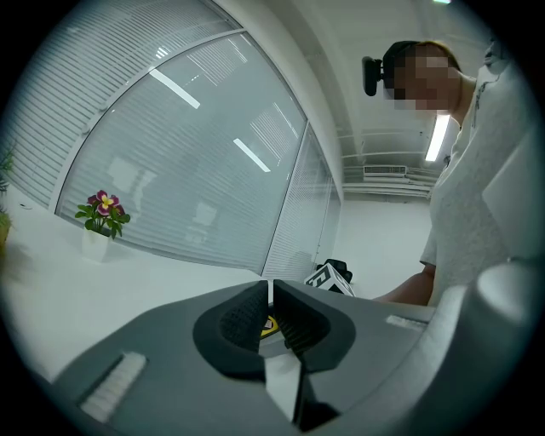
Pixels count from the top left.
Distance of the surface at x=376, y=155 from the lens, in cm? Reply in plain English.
Along the camera's viewing axis, the surface at x=376, y=155 is 219.6 cm out.
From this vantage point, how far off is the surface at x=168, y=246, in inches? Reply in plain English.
The distance between the lens and the surface at x=168, y=246 is 16.5 in.
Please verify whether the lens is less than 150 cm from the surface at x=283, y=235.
yes
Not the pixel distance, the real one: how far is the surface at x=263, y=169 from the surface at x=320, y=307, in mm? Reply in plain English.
The straight-line distance between the surface at x=263, y=169 and the surface at x=320, y=307 is 816 mm.
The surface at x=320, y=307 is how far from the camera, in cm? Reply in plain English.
The camera is separated from the surface at x=320, y=307 by 6.2 cm.
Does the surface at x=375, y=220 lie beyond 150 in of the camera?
no
